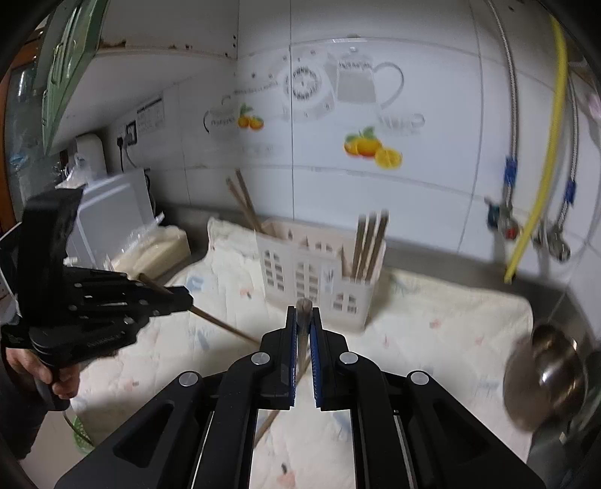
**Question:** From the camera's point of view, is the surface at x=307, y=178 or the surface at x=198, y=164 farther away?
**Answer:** the surface at x=198, y=164

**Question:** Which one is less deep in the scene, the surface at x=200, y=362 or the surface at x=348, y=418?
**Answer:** the surface at x=348, y=418

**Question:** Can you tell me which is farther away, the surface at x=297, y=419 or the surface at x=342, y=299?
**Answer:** the surface at x=342, y=299

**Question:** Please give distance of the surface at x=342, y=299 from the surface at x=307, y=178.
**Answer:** 8.6 in

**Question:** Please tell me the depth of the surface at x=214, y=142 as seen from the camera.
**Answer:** 17.2 in

